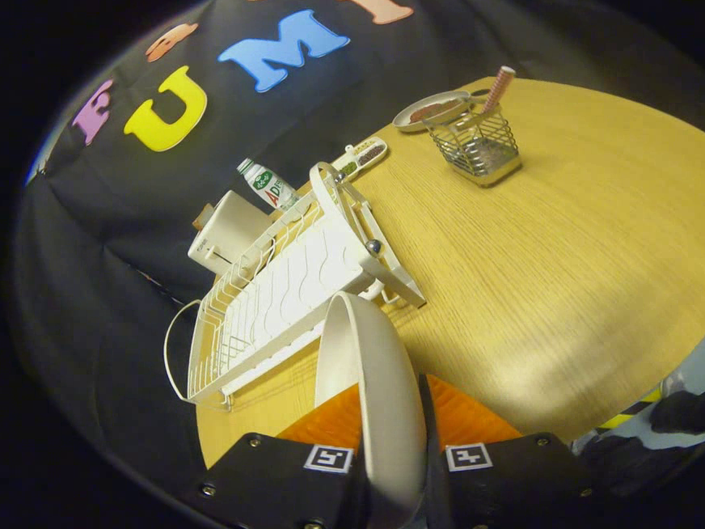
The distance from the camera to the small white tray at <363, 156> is 55.5 centimeters.
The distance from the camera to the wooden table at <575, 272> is 15.6 centimeters.
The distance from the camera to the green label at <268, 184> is 51.5 centimeters.
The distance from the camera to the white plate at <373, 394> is 8.5 centimeters.
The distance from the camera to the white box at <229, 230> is 49.3 centimeters.
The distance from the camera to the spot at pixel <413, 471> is 6.1 centimeters.
